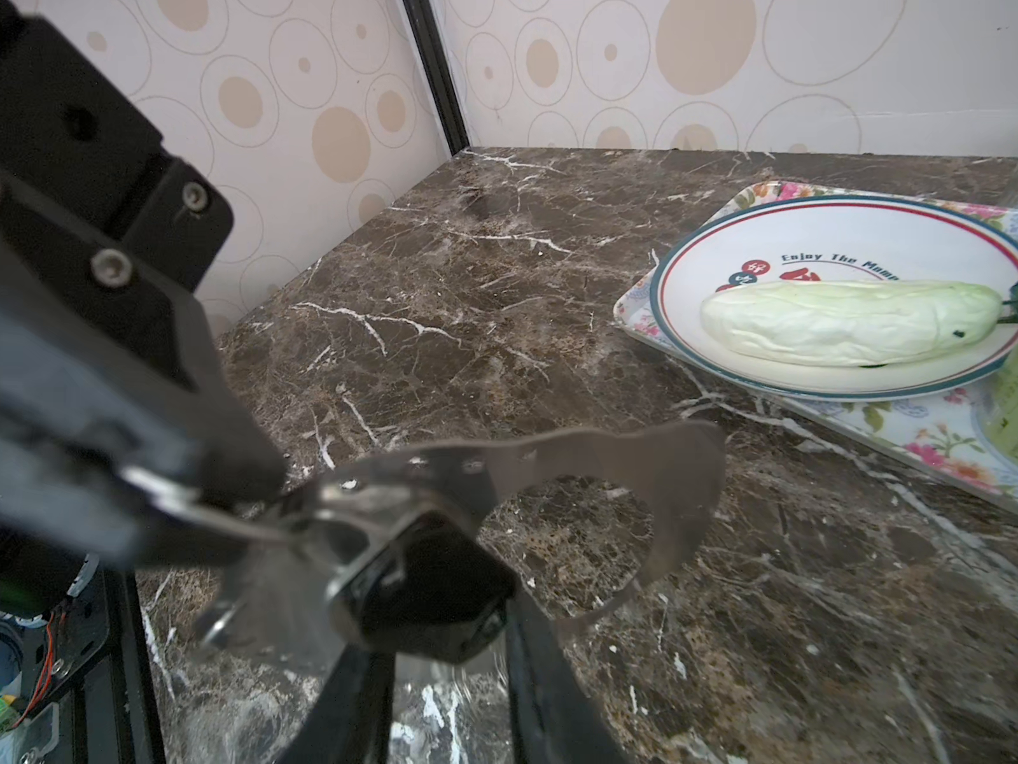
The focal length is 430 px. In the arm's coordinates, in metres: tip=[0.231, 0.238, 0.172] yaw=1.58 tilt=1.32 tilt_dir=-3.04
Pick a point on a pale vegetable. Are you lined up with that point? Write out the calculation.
Pale vegetable: at (791, 322)
Going straight down, the gripper lands at: (451, 623)
Offset right in the picture ≈ 0.174 m
Offset up in the picture ≈ 0.172 m
Picture right, in the arm's axes = (cos(yaw), sin(yaw)) = (cos(1.58), sin(1.58)) = (-0.009, 1.000)
Picture up, in the arm's axes = (-sin(yaw), cos(yaw)) = (-1.000, -0.009)
Move = offset right × picture right + offset up × picture up = 0.174 × (-0.009, 1.000) + 0.172 × (-1.000, -0.009) = (-0.174, 0.172) m
Target = tip + move = (0.231, 0.238) + (-0.174, 0.172) = (0.057, 0.410) m
Distance to move = √((-0.174)² + 0.172²) = 0.245 m
Lined up (within 0.02 m)? 0.245 ≥ 0.02, so no
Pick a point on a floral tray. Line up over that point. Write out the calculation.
Floral tray: at (923, 431)
Going straight down, the gripper lands at: (451, 623)
Offset right in the picture ≈ 0.216 m
Offset up in the picture ≈ 0.119 m
Picture right, in the arm's axes = (cos(yaw), sin(yaw)) = (cos(1.58), sin(1.58)) = (-0.009, 1.000)
Picture up, in the arm's axes = (-sin(yaw), cos(yaw)) = (-1.000, -0.009)
Move = offset right × picture right + offset up × picture up = 0.216 × (-0.009, 1.000) + 0.119 × (-1.000, -0.009) = (-0.121, 0.215) m
Target = tip + move = (0.231, 0.238) + (-0.121, 0.215) = (0.110, 0.453) m
Distance to move = √((-0.121)² + 0.215²) = 0.247 m
Lined up already (within 0.02 m)? 0.247 ≥ 0.02, so no
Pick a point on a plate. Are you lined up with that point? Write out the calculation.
Plate: at (821, 237)
Going straight down, the gripper lands at: (451, 623)
Offset right in the picture ≈ 0.254 m
Offset up in the picture ≈ 0.278 m
Picture right, in the arm's axes = (cos(yaw), sin(yaw)) = (cos(1.58), sin(1.58)) = (-0.009, 1.000)
Picture up, in the arm's axes = (-sin(yaw), cos(yaw)) = (-1.000, -0.009)
Move = offset right × picture right + offset up × picture up = 0.254 × (-0.009, 1.000) + 0.278 × (-1.000, -0.009) = (-0.280, 0.251) m
Target = tip + move = (0.231, 0.238) + (-0.280, 0.251) = (-0.049, 0.489) m
Distance to move = √((-0.280)² + 0.251²) = 0.376 m
Lined up (within 0.02 m)? 0.376 ≥ 0.02, so no
